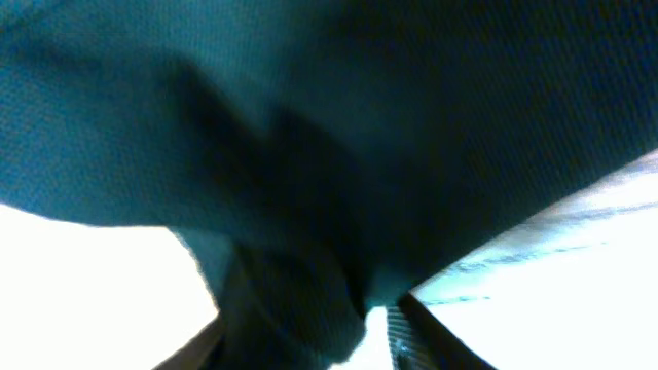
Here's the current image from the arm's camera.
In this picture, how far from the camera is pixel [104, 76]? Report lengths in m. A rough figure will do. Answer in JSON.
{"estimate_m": 0.07}
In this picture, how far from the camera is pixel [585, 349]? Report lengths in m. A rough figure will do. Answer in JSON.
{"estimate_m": 0.09}
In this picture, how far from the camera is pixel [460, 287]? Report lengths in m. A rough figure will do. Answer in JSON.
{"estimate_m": 0.09}
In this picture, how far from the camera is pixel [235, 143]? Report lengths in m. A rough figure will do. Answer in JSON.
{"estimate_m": 0.07}
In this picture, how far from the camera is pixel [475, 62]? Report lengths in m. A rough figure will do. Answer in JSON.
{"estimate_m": 0.06}
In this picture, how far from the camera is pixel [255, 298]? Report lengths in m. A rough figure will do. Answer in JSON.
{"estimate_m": 0.08}
